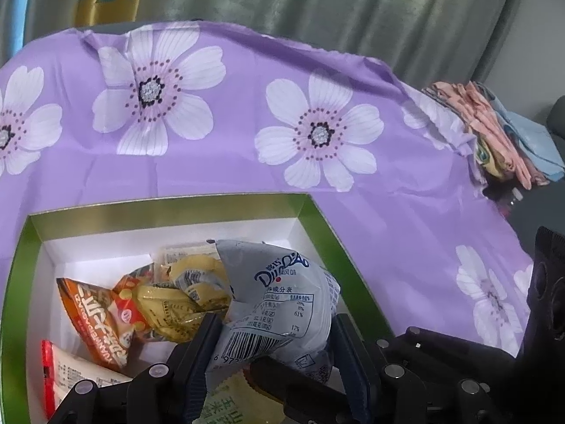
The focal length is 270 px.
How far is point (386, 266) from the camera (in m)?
0.322
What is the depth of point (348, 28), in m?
0.656
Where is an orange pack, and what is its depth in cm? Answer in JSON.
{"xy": [98, 318], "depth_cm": 14.6}
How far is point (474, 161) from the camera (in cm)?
51.9
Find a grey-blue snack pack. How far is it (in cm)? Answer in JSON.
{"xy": [280, 297], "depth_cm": 10.5}
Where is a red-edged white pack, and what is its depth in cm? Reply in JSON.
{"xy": [72, 371], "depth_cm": 12.0}
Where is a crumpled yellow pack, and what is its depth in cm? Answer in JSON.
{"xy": [176, 305], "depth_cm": 16.3}
